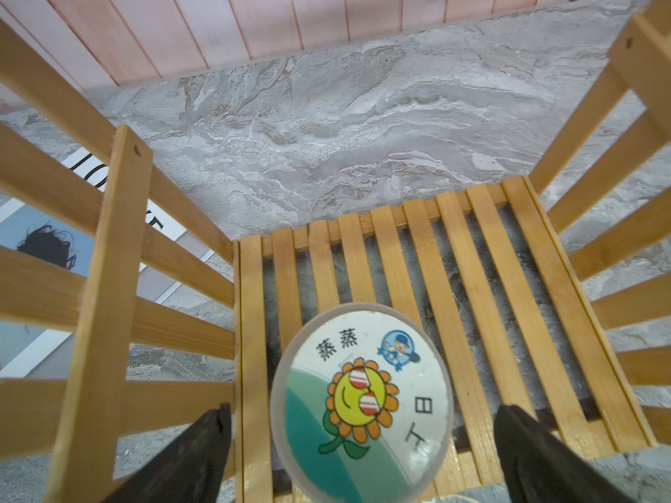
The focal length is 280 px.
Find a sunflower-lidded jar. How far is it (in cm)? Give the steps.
Location: (362, 399)
Edge pixels: (270, 403), (452, 403)
Size in the image = 452 - 270 = 182 px
True size ≈ 8.0 cm
Distance from the camera = focal length · true size / size in the image = 280 · 8.0 / 182 = 12.3 cm
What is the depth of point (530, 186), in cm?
25.1
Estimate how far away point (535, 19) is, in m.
0.36
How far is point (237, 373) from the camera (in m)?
0.21
